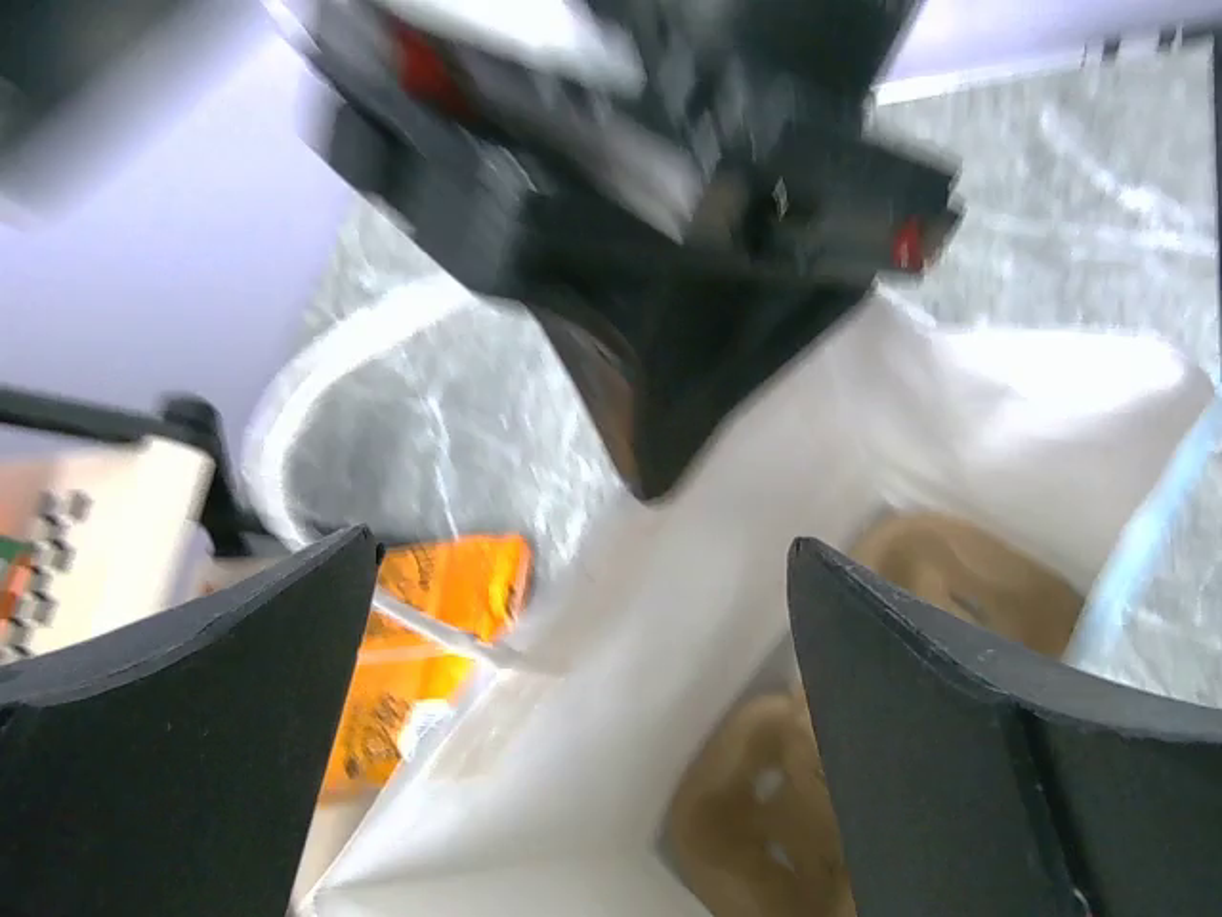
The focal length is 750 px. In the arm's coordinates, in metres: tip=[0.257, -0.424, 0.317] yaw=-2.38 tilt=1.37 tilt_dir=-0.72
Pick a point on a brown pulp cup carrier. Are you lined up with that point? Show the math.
Brown pulp cup carrier: at (753, 831)
Where the gripper would land if lowered straight down: (836, 735)
Error right in the picture ~ -0.046 m
Error up in the picture ~ -0.046 m
Picture right, in the arm's axes = (cos(yaw), sin(yaw)) = (cos(-2.38), sin(-2.38)) = (-0.724, -0.690)
Picture up, in the arm's axes = (-sin(yaw), cos(yaw)) = (0.690, -0.724)
Move = error right * picture right + error up * picture up = -0.046 * (-0.724, -0.690) + (-0.046) * (0.690, -0.724) = (0.002, 0.065) m
Goal = tip + move = (0.257, -0.424) + (0.002, 0.065) = (0.259, -0.359) m
Length of the move = sqrt(0.002**2 + 0.065**2) = 0.065 m
Lined up (within 0.02 m)? 0.065 >= 0.02, so no
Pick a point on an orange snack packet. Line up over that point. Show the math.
Orange snack packet: at (468, 581)
Where the gripper would land if lowered straight down: (836, 735)
Error right in the picture ~ -0.202 m
Error up in the picture ~ 0.092 m
Picture right, in the arm's axes = (cos(yaw), sin(yaw)) = (cos(-2.38), sin(-2.38)) = (-0.724, -0.690)
Picture up, in the arm's axes = (-sin(yaw), cos(yaw)) = (0.690, -0.724)
Move = error right * picture right + error up * picture up = -0.202 * (-0.724, -0.690) + 0.092 * (0.690, -0.724) = (0.210, 0.073) m
Goal = tip + move = (0.257, -0.424) + (0.210, 0.073) = (0.467, -0.351) m
Length of the move = sqrt(0.210**2 + 0.073**2) = 0.222 m
Lined up before the move (within 0.02 m)? 0.222 >= 0.02, so no
